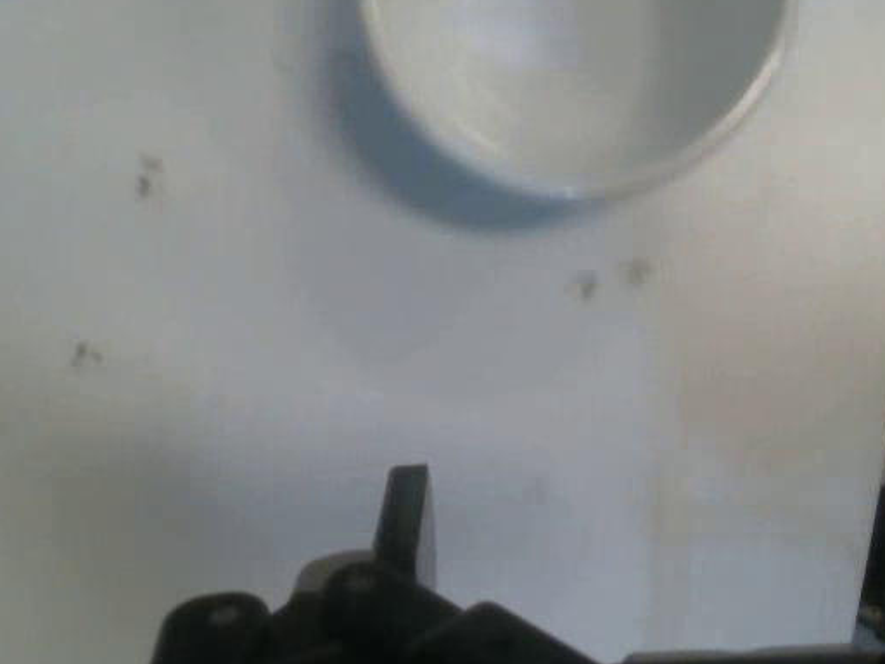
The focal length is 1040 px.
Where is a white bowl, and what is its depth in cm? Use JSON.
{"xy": [571, 37], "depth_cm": 40.6}
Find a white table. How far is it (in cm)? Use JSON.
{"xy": [175, 331], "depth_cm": 41.4}
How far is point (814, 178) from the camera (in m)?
0.409
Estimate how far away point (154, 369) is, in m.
0.414
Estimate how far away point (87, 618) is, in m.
0.413
